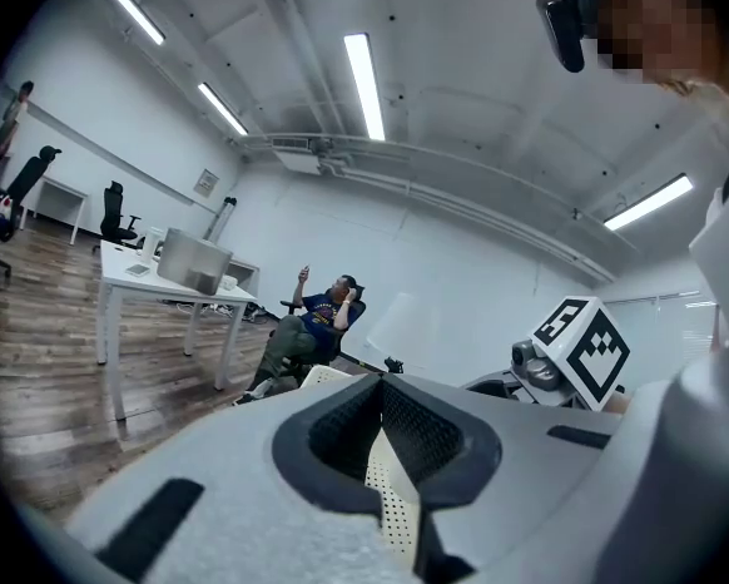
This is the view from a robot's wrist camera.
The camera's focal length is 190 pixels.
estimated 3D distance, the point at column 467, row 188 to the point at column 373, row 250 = 189 centimetres
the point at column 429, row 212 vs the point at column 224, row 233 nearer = the point at column 429, row 212
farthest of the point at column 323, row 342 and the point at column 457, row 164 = the point at column 457, row 164
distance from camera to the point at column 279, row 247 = 335 centimetres
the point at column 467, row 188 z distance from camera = 257 centimetres
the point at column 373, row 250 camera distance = 299 centimetres
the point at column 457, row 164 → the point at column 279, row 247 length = 342 centimetres
